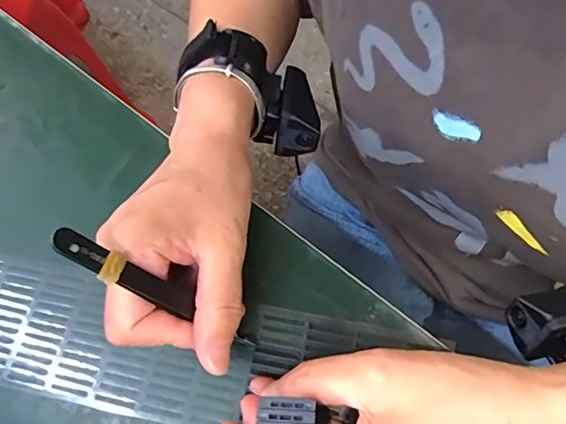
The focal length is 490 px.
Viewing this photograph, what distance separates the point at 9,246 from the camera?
0.300m

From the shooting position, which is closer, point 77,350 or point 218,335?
point 218,335

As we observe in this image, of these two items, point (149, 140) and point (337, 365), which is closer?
point (337, 365)

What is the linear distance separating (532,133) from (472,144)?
0.033m

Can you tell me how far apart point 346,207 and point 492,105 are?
239mm

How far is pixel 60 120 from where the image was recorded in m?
0.340

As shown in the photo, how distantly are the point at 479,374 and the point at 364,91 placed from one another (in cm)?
16.4

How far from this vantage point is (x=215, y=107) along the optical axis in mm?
281

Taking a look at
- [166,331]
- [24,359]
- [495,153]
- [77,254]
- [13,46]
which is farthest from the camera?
[13,46]

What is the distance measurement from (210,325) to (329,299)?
78 millimetres

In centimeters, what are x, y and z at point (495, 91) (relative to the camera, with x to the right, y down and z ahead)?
(9.8, -5.5, 22.8)

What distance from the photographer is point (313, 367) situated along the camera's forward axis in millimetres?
216

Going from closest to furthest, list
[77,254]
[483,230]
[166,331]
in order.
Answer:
[77,254], [166,331], [483,230]

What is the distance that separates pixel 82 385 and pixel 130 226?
0.338 ft

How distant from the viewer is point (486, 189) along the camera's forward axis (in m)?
0.269

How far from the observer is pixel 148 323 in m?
0.216

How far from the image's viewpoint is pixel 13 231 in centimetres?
30.4

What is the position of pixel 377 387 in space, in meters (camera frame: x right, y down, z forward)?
(0.039, 0.072, 0.197)

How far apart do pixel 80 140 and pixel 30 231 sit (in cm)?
7.0

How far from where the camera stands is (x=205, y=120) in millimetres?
276

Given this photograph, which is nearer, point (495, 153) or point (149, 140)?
point (495, 153)

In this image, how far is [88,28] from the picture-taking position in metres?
1.377

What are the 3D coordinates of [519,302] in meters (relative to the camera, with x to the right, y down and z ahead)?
(0.129, 0.050, 0.264)
